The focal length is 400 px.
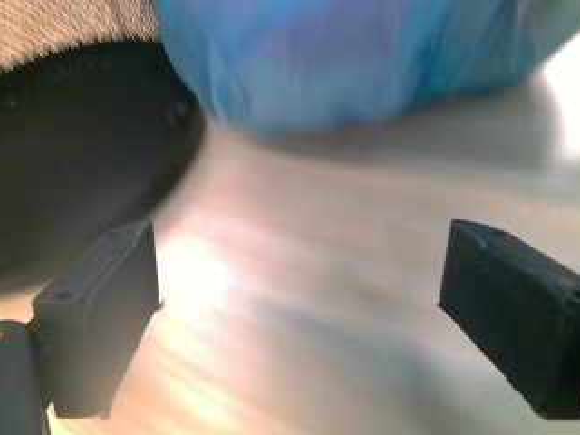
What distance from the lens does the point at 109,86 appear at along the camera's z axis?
0.237 metres

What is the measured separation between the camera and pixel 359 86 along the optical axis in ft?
0.525

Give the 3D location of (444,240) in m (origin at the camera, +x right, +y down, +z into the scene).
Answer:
(0.059, 0.009, 0.154)

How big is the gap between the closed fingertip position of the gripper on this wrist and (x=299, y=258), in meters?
0.045

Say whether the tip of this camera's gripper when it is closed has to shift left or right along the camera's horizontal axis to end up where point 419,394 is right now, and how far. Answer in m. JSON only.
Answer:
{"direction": "right", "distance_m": 0.038}

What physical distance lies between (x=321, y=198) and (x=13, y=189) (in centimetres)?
15.7

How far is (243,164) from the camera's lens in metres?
0.189

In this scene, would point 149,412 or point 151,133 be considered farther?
point 151,133

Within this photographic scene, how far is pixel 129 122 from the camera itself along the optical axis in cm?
21.2

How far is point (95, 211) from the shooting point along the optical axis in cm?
17.6

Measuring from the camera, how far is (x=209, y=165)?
0.192 m

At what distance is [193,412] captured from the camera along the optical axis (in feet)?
0.419

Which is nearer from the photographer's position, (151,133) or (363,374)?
(363,374)

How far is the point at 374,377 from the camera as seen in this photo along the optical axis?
0.128 metres

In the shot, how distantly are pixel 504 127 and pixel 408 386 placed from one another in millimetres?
124

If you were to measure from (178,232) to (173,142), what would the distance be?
0.176ft

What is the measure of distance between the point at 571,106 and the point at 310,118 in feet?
0.384

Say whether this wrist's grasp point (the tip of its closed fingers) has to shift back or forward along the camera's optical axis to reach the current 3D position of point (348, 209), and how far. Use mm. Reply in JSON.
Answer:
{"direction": "forward", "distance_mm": 54}

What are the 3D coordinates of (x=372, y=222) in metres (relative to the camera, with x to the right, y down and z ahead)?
(0.033, 0.002, 0.162)

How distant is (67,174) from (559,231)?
0.713 ft

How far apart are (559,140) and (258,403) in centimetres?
16.2

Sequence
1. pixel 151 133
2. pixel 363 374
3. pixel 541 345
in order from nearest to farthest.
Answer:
1. pixel 541 345
2. pixel 363 374
3. pixel 151 133

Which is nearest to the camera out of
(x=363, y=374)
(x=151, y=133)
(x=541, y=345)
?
(x=541, y=345)

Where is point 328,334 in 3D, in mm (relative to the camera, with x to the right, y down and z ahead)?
(13, 41, 138)

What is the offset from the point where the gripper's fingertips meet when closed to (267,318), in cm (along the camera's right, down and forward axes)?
(-1.0, 3.0, 3.1)

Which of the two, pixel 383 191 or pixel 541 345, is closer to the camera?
pixel 541 345

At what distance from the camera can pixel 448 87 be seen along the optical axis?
18.0 centimetres
